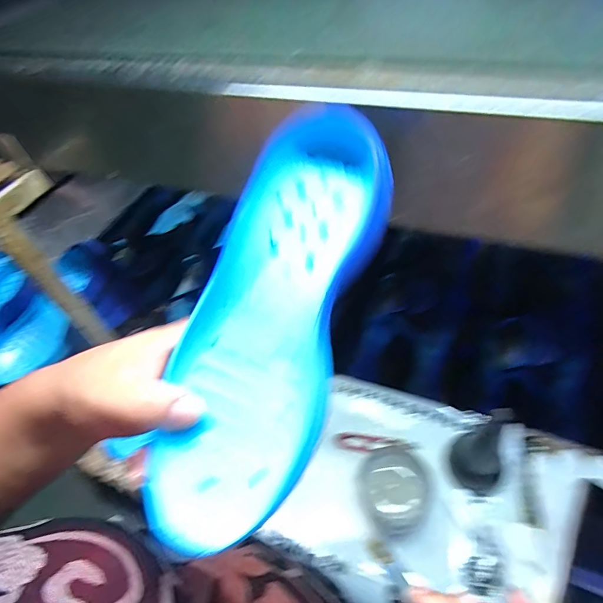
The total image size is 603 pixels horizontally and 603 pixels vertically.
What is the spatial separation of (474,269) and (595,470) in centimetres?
36.6

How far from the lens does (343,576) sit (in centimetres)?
42.8

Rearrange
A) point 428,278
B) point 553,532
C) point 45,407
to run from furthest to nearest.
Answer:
point 428,278
point 553,532
point 45,407

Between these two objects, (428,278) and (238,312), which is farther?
(428,278)

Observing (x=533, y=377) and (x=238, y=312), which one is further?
(x=533, y=377)

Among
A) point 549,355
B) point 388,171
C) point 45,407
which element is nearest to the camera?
point 388,171

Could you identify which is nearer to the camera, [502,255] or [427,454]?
[427,454]

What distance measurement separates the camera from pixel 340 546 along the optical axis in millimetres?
446

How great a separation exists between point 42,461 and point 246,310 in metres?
0.19

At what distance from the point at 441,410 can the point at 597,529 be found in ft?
0.76

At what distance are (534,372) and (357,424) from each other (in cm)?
27.9

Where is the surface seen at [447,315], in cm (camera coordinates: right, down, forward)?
(25.6, 2.4, 68.8)

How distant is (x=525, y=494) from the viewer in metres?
0.46

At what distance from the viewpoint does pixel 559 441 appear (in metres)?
0.49

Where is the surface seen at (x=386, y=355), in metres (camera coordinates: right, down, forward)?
(0.147, 0.094, 0.679)

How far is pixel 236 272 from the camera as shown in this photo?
0.721 ft

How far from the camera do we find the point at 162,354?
0.748ft

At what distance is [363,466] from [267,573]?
0.574 feet

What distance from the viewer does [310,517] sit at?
49.6 centimetres

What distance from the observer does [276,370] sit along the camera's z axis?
215mm

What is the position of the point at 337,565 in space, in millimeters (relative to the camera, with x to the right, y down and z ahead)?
(39, 291, 434)

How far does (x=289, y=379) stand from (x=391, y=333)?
1.612 feet

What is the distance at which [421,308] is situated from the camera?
670mm
